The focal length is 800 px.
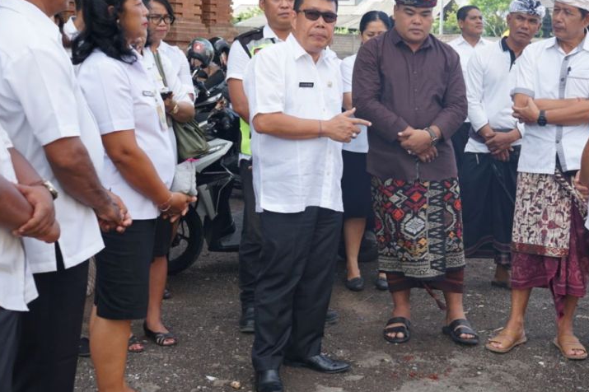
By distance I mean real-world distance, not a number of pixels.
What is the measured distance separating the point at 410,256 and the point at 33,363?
2517 millimetres

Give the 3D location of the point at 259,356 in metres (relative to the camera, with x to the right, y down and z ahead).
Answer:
(-0.17, 0.81, 4.12)

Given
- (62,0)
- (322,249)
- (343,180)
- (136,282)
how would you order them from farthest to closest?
(343,180) → (322,249) → (136,282) → (62,0)

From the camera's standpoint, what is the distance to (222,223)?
242 inches

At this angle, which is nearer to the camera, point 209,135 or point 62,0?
point 62,0

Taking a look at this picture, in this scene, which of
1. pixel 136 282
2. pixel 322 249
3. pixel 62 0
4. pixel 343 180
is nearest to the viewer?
pixel 62 0

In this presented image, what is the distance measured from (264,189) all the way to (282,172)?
5.0 inches

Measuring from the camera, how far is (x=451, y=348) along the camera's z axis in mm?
4742

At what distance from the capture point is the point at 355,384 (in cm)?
422

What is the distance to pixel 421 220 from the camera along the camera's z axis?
15.6 feet

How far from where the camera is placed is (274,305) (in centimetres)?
410

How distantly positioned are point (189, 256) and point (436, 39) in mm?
2453

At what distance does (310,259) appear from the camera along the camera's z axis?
4.24 meters

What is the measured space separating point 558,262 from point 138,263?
98.1 inches

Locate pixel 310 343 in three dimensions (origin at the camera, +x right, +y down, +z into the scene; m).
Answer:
(0.09, 0.80, 4.38)

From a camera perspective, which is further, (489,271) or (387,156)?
(489,271)

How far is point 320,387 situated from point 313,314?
386 mm

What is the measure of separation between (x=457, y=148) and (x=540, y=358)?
2.23 m

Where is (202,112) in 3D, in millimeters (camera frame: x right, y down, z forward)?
(-692, -632, 6144)

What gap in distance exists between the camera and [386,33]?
16.0 ft

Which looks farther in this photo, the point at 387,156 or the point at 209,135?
the point at 209,135

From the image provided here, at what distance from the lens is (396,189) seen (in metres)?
4.79

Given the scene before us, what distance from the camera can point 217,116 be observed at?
20.4 ft
